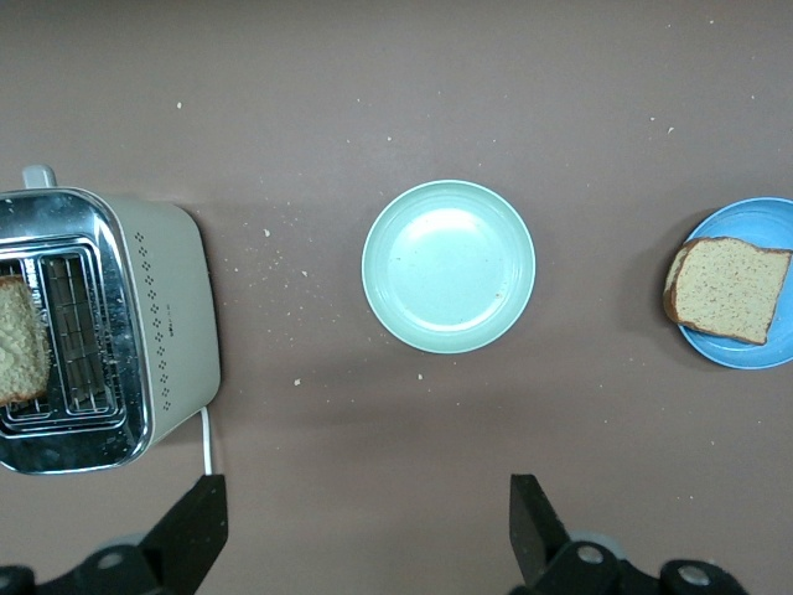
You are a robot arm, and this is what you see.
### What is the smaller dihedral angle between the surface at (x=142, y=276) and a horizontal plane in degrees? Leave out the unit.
88

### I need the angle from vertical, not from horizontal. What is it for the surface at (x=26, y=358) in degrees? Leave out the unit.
19

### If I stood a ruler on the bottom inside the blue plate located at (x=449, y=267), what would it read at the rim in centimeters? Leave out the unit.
1.7

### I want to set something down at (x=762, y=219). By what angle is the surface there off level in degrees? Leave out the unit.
12

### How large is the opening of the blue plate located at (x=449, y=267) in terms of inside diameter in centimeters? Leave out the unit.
18.6

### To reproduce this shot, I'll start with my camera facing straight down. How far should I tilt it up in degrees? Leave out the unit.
7

